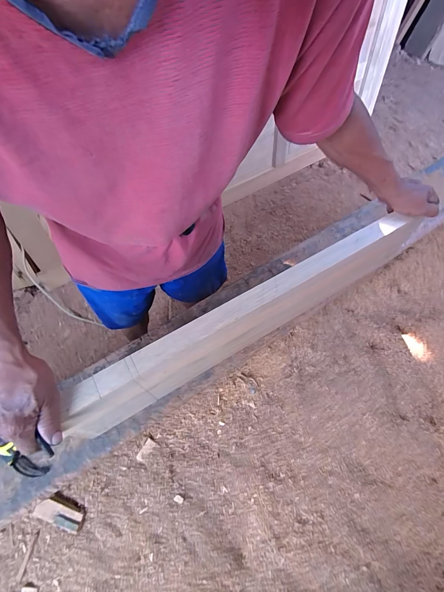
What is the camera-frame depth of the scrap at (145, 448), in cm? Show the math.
Edges: (153, 440), (138, 461)
Actual span parallel to the image plane ~ 6.3 cm
Span in the image = sqrt((153 - 138)**2 + (461 - 440)**2) = 26 px
Focal length ~ 280 px
Distance = focal length * actual span / span in the image = 280 * 6.3 / 26 = 67.8 cm
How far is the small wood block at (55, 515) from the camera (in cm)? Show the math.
Edges: (36, 505), (82, 526)
Actual span parallel to the image plane ~ 11.6 cm
Span in the image = sqrt((82 - 36)**2 + (526 - 505)**2) = 51 px
Distance = focal length * actual span / span in the image = 280 * 11.6 / 51 = 63.7 cm
